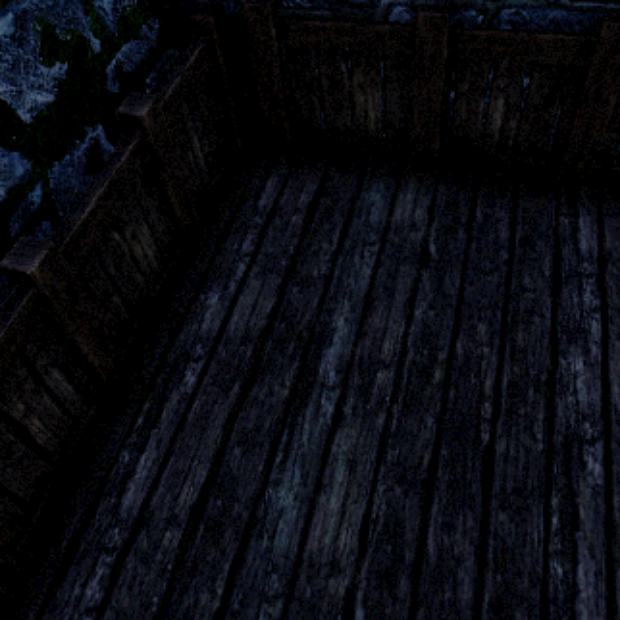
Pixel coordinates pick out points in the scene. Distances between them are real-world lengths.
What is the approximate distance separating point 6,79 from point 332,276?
197 centimetres

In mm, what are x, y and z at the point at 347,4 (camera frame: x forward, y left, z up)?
(3336, -213, 1734)

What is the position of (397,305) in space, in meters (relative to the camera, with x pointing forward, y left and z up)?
(3.48, -0.49, 0.04)

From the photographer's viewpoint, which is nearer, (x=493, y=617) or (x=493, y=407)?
(x=493, y=617)

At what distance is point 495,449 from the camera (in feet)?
9.71

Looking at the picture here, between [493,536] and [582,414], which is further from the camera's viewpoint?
[582,414]

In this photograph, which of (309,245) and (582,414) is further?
(309,245)

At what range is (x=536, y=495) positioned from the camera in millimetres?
2825

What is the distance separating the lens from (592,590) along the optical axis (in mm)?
2598

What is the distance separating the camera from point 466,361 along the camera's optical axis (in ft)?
10.6

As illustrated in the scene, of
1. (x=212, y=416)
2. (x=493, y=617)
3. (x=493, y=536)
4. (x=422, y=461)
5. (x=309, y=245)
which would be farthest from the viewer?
(x=309, y=245)

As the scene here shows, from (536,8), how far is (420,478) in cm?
244

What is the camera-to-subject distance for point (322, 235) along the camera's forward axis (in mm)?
3830

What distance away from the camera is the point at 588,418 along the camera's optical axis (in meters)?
3.00

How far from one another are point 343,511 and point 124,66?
8.55ft

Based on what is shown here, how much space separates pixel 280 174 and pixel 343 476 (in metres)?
2.15

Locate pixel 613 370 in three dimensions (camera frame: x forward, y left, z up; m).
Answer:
(3.13, -1.52, -0.29)

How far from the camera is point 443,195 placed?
3939 mm

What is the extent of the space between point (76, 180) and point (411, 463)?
2.19 metres

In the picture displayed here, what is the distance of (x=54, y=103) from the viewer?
2.87 m

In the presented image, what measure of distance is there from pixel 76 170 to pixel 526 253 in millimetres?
2558

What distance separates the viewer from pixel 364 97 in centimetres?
381

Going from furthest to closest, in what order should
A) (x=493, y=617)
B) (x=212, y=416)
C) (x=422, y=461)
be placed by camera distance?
(x=212, y=416), (x=422, y=461), (x=493, y=617)
